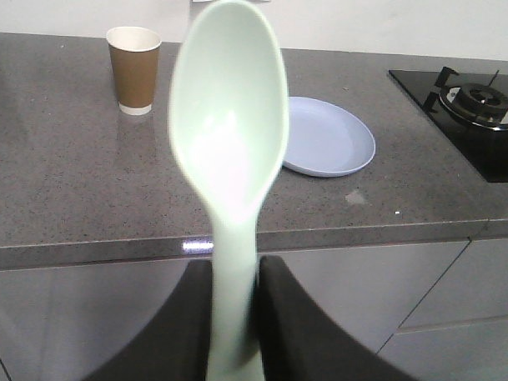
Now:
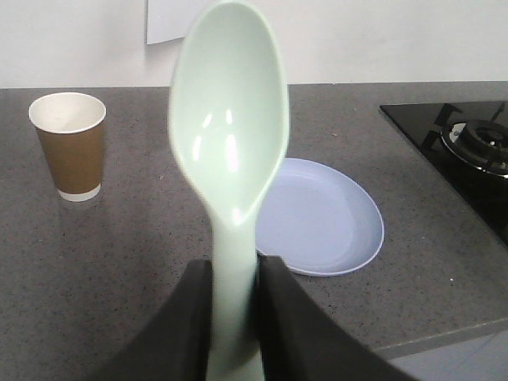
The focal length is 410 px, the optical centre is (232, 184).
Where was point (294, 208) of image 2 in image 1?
[304, 134]
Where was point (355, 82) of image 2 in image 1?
[369, 52]
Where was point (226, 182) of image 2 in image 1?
moved
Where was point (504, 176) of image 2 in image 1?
[492, 128]
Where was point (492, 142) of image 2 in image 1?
[483, 101]
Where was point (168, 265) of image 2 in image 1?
hidden
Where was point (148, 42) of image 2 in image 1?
[194, 0]
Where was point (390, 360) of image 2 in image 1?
[372, 247]
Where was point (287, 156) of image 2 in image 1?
[302, 100]
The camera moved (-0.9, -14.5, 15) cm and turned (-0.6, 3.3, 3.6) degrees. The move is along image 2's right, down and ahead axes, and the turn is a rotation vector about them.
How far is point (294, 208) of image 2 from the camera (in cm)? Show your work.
Same point in image 1: (304, 134)
Lens distortion: small
Without the rotation = (304, 134) rotated by (0.6, -3.3, -3.6) degrees = (277, 126)
Shift in y = 126 - 208 = -82 px
Pixels from centre = 126 - 184 = -58 px
Depth = (focal length · move down - pixels from centre · move ahead) / shift = (410 · (-14.5) - (-58) · 15) / (-82) = (-5945 - (-870)) / (-82) = -5075 / (-82) = 61.9 cm
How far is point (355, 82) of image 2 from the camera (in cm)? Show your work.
Same point in image 1: (369, 52)
Lens distortion: small
Without the rotation = (369, 52) rotated by (0.6, -3.3, -3.6) degrees = (335, 42)
Shift in y = 42 - 82 = -40 px
Pixels from centre = 42 - 184 = -142 px
Depth = (focal length · move down - pixels from centre · move ahead) / shift = (410 · (-14.5) - (-142) · 15) / (-40) = (-5945 - (-2130)) / (-40) = -3815 / (-40) = 95.4 cm
